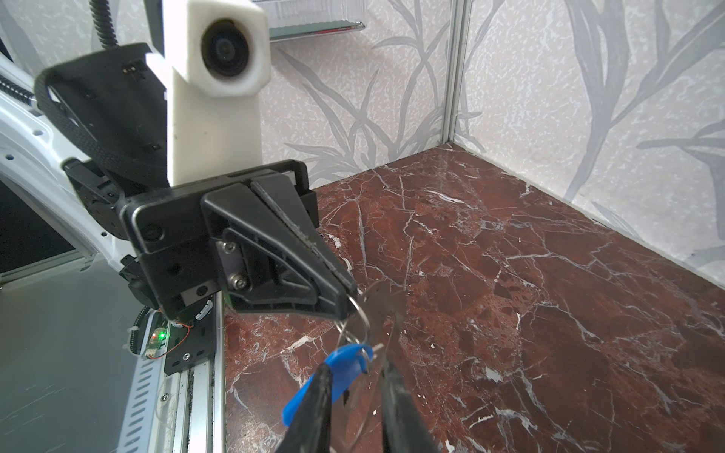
What's the camera's distance to the spot at pixel (422, 61) in centimetres? Answer: 69.9 cm
Looking at this photo, what's the depth of the blue key near (344, 362) in centimetres? Answer: 10.0 cm
Which one is deeper in the image, the spot at pixel (232, 103) or the spot at pixel (580, 145)? Answer: the spot at pixel (580, 145)
Along the viewing direction, how far away is the spot at pixel (450, 17) in centimetres? Answer: 66.1 cm
What's the distance from my viewpoint to the spot at pixel (303, 147) in centimetres? Answer: 70.1 cm
What depth would a depth sensor at the camera report for the spot at pixel (216, 175) in centimetres? Answer: 14.4 cm
